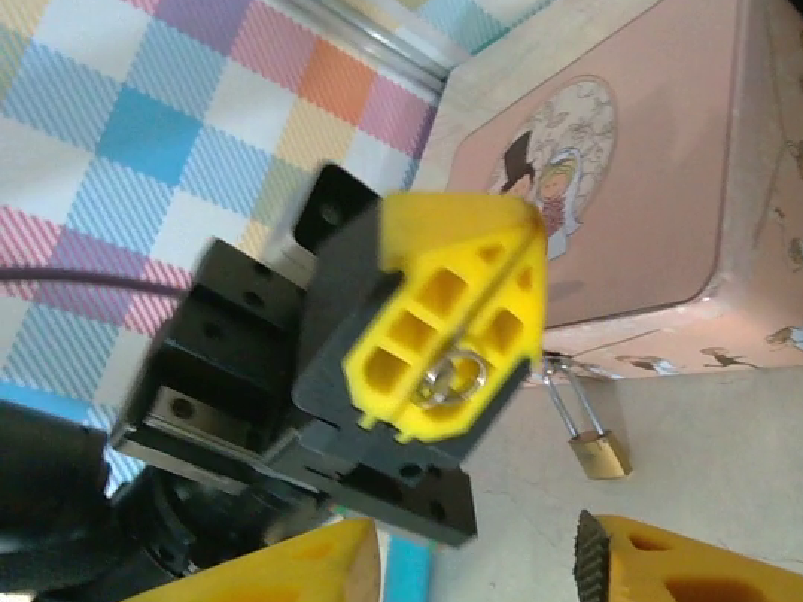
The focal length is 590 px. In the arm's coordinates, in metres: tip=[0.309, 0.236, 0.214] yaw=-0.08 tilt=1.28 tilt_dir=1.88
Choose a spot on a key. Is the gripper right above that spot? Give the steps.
Key: pixel (452, 373)
Where the gripper would land: right of the picture
Gap right in the picture ≈ -0.025 m
Gap up in the picture ≈ 0.050 m
Picture right, in the arm's axes = (cos(yaw), sin(yaw)) = (cos(-0.08), sin(-0.08)) = (0.997, -0.080)
Picture up, in the arm's axes = (-sin(yaw), cos(yaw)) = (0.080, 0.997)
Move = gap right × picture right + gap up × picture up = -0.025 × (0.997, -0.080) + 0.050 × (0.080, 0.997) = (-0.021, 0.052) m
New position = tip + move = (0.309, 0.236) + (-0.021, 0.052) = (0.288, 0.288) m
Length of the move = √((-0.021)² + 0.052²) = 0.056 m
Lined up (within 0.02 m)? 0.056 ≥ 0.02, so no
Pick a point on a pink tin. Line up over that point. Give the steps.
Pink tin: pixel (657, 191)
Where the gripper would land: right of the picture
Gap right in the picture ≈ -0.010 m
Gap up in the picture ≈ 0.172 m
Picture right, in the arm's axes = (cos(yaw), sin(yaw)) = (cos(-0.08), sin(-0.08)) = (0.997, -0.080)
Picture up, in the arm's axes = (-sin(yaw), cos(yaw)) = (0.080, 0.997)
Move = gap right × picture right + gap up × picture up = -0.010 × (0.997, -0.080) + 0.172 × (0.080, 0.997) = (0.004, 0.172) m
New position = tip + move = (0.309, 0.236) + (0.004, 0.172) = (0.313, 0.408) m
Length of the move = √(0.004² + 0.172²) = 0.172 m
Lined up before the move (within 0.02 m)? 0.172 ≥ 0.02, so no
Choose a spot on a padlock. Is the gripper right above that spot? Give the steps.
Padlock: pixel (601, 452)
Where the gripper would land: right of the picture
Gap right in the picture ≈ -0.119 m
Gap up in the picture ≈ 0.108 m
Picture right, in the arm's axes = (cos(yaw), sin(yaw)) = (cos(-0.08), sin(-0.08)) = (0.997, -0.080)
Picture up, in the arm's axes = (-sin(yaw), cos(yaw)) = (0.080, 0.997)
Move = gap right × picture right + gap up × picture up = -0.119 × (0.997, -0.080) + 0.108 × (0.080, 0.997) = (-0.110, 0.117) m
New position = tip + move = (0.309, 0.236) + (-0.110, 0.117) = (0.199, 0.353) m
Length of the move = √((-0.110)² + 0.117²) = 0.161 m
Lined up (within 0.02 m)? 0.161 ≥ 0.02, so no
